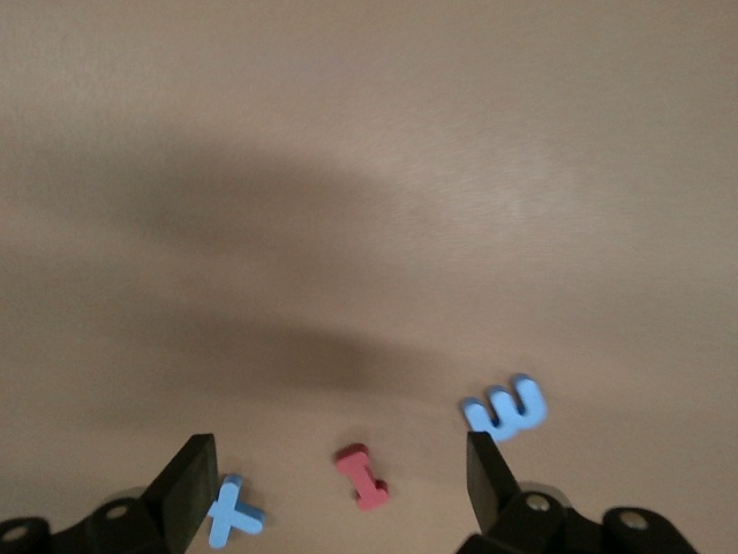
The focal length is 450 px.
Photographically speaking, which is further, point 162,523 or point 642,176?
point 642,176

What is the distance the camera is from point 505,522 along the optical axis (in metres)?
0.10

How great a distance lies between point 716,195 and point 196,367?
0.27 metres

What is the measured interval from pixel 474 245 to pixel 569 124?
7.0cm

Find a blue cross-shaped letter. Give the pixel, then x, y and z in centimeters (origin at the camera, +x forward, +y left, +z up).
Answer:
(233, 511), at (22.7, 7.1, -12.0)

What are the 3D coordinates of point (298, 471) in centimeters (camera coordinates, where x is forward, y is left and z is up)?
(23.5, 3.9, -10.2)

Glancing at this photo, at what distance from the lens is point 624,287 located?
223 millimetres

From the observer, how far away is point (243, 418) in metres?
0.23

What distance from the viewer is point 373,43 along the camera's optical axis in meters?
0.19

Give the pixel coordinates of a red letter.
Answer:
[363, 474]

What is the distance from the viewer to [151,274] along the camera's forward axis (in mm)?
211

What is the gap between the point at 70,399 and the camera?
8.73 inches

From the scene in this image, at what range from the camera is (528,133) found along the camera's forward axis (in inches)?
8.11

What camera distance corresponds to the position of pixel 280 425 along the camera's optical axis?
229 mm

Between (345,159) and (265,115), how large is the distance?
0.04 meters

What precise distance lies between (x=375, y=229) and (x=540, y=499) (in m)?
0.14

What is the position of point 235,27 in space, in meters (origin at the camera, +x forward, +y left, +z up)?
(0.189, 0.058, 0.108)

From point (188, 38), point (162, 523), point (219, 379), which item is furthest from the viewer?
point (219, 379)
